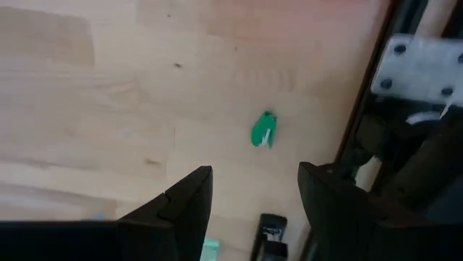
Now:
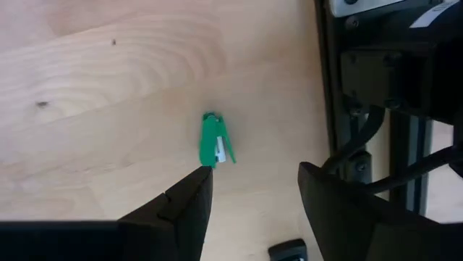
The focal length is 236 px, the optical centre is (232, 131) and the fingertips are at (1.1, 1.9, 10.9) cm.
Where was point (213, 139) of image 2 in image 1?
[264, 129]
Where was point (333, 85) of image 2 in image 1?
[352, 129]
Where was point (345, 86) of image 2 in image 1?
[358, 133]
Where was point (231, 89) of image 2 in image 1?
[289, 104]
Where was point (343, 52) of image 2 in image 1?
[365, 114]
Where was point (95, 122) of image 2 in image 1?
[200, 87]
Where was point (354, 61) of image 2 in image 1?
[369, 122]
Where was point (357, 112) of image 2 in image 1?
[359, 151]
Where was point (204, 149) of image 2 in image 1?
[254, 133]
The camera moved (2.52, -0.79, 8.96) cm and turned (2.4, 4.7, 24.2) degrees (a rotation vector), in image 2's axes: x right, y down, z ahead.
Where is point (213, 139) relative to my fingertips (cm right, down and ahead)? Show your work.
Match in image 1: (264, 129)
Lens distortion: small
With the camera's turn undone = (264, 129) rotated by (-2.4, -4.7, -24.2) degrees = (243, 130)
Disparity in x = 243 - 213 = 30 px
Pixels from centre = 243 - 232 = 11 px
Depth = (focal length * move right - pixels from centre * move ahead) / disparity = (236 * 2.52 - 11 * 8.96) / 30 = (594.72 - 98.56) / 30 = 496.16 / 30 = 16.5 cm
Right of the camera = (x - centre x) * depth / focal length = (213 - 232) * 16.5 / 236 = -1.3 cm
Down from the camera = (y - centre y) * depth / focal length = (139 - 131) * 16.5 / 236 = 0.6 cm
From the fingertips = (right, down, depth) - fingertips = (-1.3, 0.6, 16.5) - (1.1, 1.9, 10.9) = (-2.4, -1.3, 5.6) cm
Between the fingers? no
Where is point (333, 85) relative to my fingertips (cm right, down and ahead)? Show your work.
Match in image 1: (352, 129)
Lens distortion: small
With the camera's turn undone = (352, 129) rotated by (-2.4, -4.7, -24.2) degrees = (320, 95)
Disparity in x = 320 - 333 = -13 px
Pixels from centre = 320 - 232 = 88 px
Depth = (focal length * move right - pixels from centre * move ahead) / disparity = (236 * 2.52 - 88 * 8.96) / (-13) = (594.72 - 788.48) / (-13) = -193.76 / (-13) = 14.9 cm
Right of the camera = (x - centre x) * depth / focal length = (333 - 232) * 14.9 / 236 = 6.4 cm
Down from the camera = (y - centre y) * depth / focal length = (85 - 131) * 14.9 / 236 = -2.9 cm
From the fingertips = (right, down, depth) - fingertips = (6.4, -2.9, 14.9) - (1.1, 1.9, 10.9) = (5.3, -4.8, 4.0) cm
Between the fingers? no
